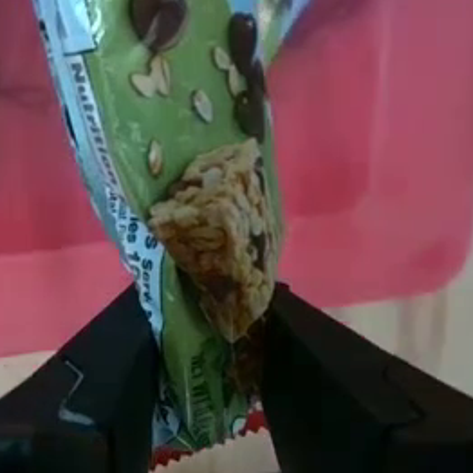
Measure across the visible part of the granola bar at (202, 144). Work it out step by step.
Physical size: about 2.6 cm
Opposite edges: (82, 168), (268, 132)
Apparent size = sqrt((268 - 82)^2 + (168 - 132)^2) = 189 px
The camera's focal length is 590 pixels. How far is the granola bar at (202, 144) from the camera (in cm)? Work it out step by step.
Distance = focal length * physical size / apparent size = 590 * 2.6 / 189 = 8.1 cm
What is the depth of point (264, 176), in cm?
8.2
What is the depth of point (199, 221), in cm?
8.0
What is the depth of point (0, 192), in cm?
25.9
